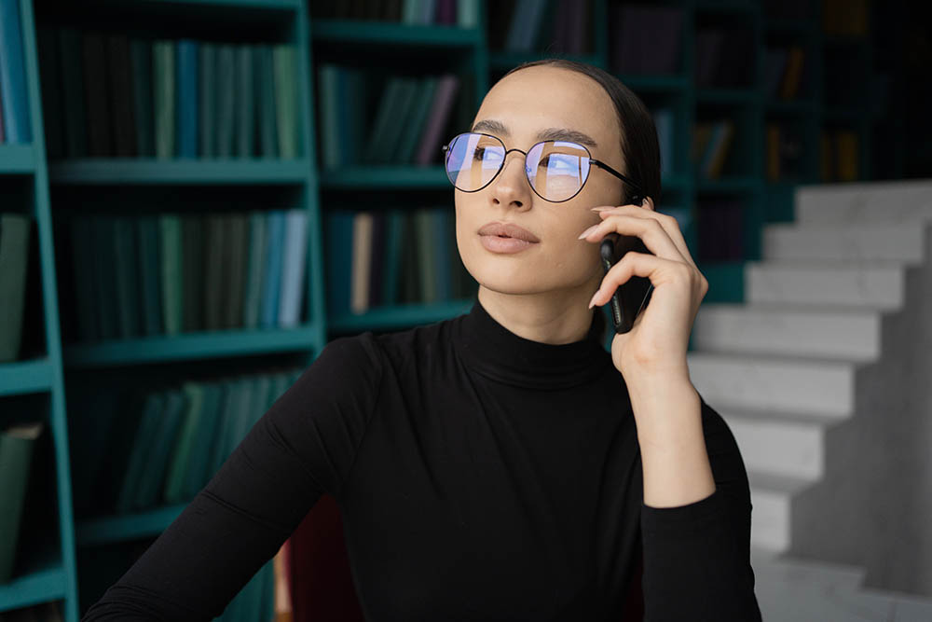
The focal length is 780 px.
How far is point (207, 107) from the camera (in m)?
2.170
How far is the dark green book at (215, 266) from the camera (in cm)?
220.3
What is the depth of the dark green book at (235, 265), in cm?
222.9
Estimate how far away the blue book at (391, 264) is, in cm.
252.0
